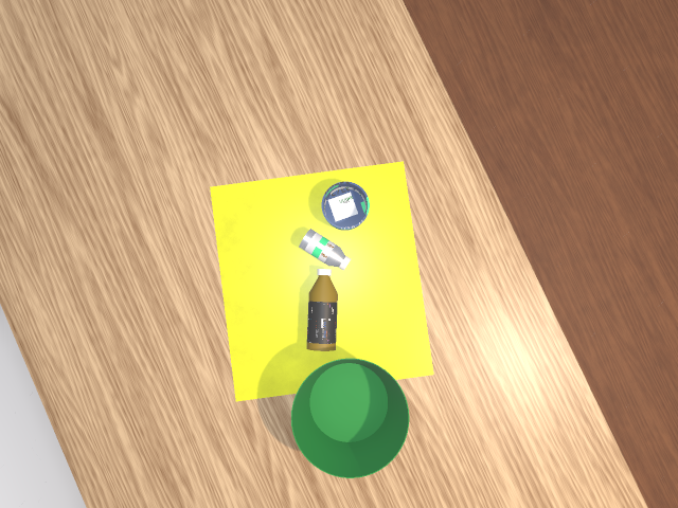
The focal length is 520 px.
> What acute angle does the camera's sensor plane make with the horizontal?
Roughly 3 deg.
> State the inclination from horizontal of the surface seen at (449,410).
Roughly 0 deg.
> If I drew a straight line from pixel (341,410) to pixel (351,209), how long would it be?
Roughly 43.7 centimeters.
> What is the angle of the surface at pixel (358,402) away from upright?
Roughly 90 deg.
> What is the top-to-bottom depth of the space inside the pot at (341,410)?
Roughly 12.7 centimeters.
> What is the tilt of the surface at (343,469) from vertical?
Roughly 11 deg.
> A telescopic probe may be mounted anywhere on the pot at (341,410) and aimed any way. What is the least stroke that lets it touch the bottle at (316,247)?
Roughly 18.9 centimeters.
